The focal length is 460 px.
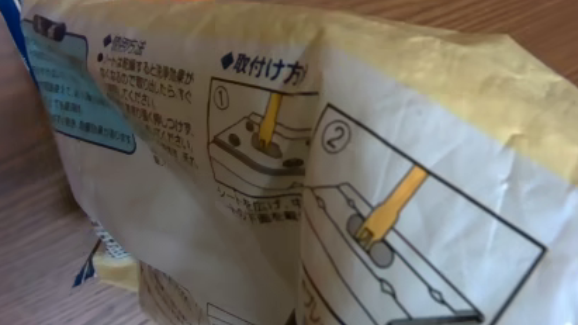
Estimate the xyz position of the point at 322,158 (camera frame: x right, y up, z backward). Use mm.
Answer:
(6, 1, -71)

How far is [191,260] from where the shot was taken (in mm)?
133

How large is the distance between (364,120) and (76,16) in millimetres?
127

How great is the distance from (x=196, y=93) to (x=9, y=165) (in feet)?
0.467

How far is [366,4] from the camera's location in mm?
272

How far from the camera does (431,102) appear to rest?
66 millimetres

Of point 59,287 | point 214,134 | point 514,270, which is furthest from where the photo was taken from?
point 59,287

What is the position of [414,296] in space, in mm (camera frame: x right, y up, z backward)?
(17, -18, -60)

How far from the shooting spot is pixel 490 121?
64mm

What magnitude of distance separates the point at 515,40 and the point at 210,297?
314mm

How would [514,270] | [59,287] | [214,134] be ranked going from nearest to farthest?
[514,270] → [214,134] → [59,287]

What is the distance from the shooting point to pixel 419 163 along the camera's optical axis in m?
0.064

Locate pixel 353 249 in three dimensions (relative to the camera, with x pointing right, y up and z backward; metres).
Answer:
(0.009, -0.013, -0.065)

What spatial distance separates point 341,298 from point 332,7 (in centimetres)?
22.5

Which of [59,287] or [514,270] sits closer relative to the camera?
[514,270]

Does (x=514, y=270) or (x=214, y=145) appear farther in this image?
(x=214, y=145)

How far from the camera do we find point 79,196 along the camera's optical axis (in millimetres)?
188

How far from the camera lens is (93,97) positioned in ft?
0.526

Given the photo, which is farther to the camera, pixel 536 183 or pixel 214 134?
pixel 214 134

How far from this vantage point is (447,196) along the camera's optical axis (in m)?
0.061

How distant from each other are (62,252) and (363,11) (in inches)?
8.11

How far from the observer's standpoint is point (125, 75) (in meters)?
0.135
